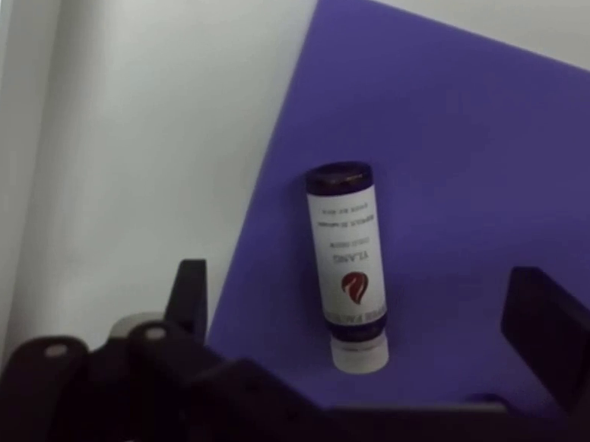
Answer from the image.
1. How far is the bottle at pixel [350, 255] from where the picture was taken?
Options: 7.8 inches | 3.8 inches
7.8 inches
2. Estimate the distance from the camera to the spot at [502, 412].
Options: 5.7 inches | 2.6 inches | 3.9 inches
3.9 inches
3. From this vantage point, how far off is the spot at [55, 89]?
Options: 7.9 inches | 5.4 inches
7.9 inches
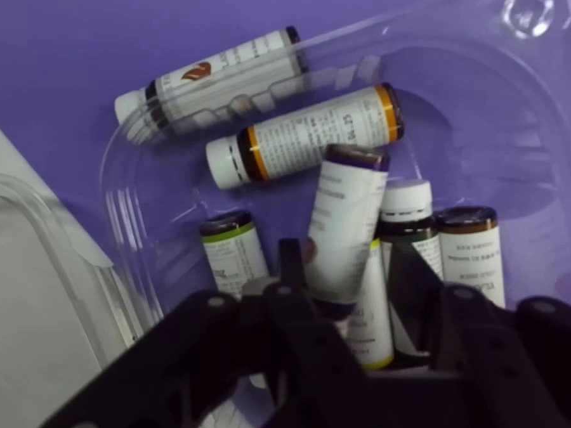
4. How far is the blue mat at pixel [45, 59] from where the picture was taken?
Options: 4.0 inches | 7.8 inches
7.8 inches
5. Estimate the distance from the camera to the white-labelled bottle at pixel [344, 220].
Options: 9.7 inches | 6.1 inches
6.1 inches
6. From this vantage point, how far off is the loose bottle at pixel [219, 71]?
Options: 7.0 inches | 12.9 inches | 23.6 inches
7.0 inches
